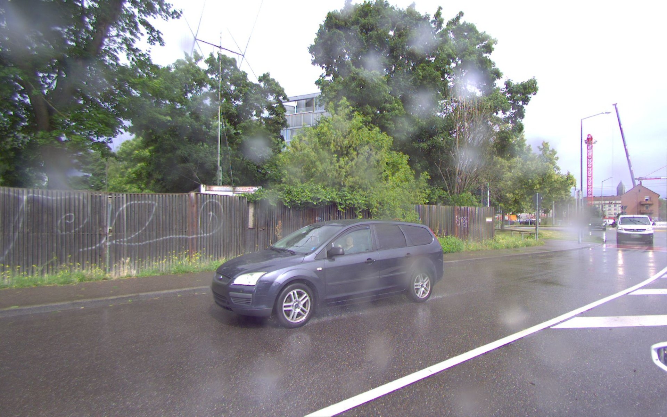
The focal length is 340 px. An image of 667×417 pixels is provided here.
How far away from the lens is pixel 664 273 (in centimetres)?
903

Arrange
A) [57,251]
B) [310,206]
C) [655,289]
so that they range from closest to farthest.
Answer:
[655,289] → [57,251] → [310,206]

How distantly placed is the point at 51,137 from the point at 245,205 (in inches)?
423

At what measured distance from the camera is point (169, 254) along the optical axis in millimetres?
9037

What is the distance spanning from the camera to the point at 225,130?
26583 mm

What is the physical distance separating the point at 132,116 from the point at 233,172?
13036 mm

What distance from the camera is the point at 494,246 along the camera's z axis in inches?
666

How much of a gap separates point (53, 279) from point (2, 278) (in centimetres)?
94

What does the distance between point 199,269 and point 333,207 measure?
5045 mm

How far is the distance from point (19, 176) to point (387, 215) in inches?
744

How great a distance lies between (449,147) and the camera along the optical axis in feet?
61.3

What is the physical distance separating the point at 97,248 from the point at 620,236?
29801 millimetres

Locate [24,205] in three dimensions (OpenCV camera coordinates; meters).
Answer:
(-6.73, -0.12, 7.40)

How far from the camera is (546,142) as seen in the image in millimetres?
34142

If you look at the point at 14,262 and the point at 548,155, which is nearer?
the point at 14,262

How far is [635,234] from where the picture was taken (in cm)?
2306

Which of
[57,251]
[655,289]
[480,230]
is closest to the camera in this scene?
[655,289]

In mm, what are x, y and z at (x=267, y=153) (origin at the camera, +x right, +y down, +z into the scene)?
(-7141, -5797, 35612)

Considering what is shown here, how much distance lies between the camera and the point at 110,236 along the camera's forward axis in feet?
27.3

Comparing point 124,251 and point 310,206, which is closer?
point 124,251

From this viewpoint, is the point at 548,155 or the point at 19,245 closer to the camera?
the point at 19,245

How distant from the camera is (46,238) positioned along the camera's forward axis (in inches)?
301

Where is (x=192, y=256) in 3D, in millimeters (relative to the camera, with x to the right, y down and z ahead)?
(-3923, 1189, 9341)
